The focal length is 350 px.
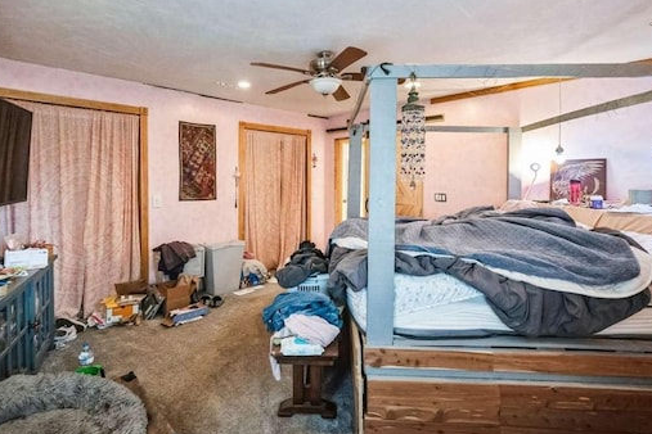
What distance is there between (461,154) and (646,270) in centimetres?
277

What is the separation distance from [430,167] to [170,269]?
3.26 metres

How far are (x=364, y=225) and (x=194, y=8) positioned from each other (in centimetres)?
177

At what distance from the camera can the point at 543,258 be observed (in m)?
1.69

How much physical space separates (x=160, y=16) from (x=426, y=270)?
213 centimetres

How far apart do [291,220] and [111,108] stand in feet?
8.60

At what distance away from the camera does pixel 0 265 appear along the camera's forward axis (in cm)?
234

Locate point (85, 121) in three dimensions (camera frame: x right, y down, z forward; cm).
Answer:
(-226, -91, 321)

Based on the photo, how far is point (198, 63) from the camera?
2923mm

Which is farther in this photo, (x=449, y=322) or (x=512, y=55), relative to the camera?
(x=512, y=55)

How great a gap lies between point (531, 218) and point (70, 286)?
3802 mm

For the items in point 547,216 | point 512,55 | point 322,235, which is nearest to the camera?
point 547,216

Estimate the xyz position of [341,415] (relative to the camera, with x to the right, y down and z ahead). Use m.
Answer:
(0.08, 1.08, 1.98)

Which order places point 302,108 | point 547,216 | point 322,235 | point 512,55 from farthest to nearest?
point 322,235
point 302,108
point 512,55
point 547,216

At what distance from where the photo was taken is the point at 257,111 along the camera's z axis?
181 inches

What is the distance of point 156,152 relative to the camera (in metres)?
3.70

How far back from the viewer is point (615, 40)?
8.13ft

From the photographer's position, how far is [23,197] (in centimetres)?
259

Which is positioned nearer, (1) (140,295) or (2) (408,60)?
(2) (408,60)

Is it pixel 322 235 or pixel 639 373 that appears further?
pixel 322 235

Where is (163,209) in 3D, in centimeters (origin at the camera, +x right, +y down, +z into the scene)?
(-178, -9, 381)

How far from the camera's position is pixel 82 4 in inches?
75.5

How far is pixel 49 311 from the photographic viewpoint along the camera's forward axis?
2695 millimetres
